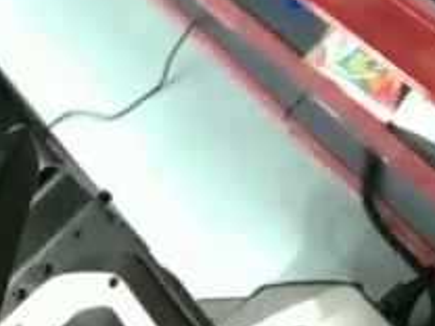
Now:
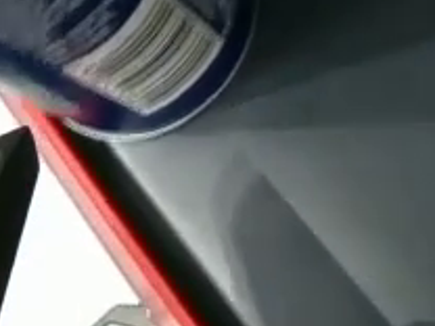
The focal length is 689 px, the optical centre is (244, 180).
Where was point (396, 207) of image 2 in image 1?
out of view
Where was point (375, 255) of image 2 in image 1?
out of view
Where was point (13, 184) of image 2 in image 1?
on the gripper
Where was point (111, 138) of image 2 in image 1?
out of view
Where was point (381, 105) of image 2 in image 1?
out of view
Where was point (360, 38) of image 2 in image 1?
out of view
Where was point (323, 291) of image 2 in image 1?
out of view
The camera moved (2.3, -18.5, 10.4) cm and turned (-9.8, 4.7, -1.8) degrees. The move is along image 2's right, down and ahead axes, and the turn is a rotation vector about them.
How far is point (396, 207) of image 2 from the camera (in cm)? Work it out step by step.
Same point in image 1: out of view, so can't triangulate
Estimated depth ≈ 14.5 cm
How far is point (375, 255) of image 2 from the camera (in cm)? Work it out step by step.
Same point in image 1: out of view, so can't triangulate
Estimated depth ≈ 14.5 cm
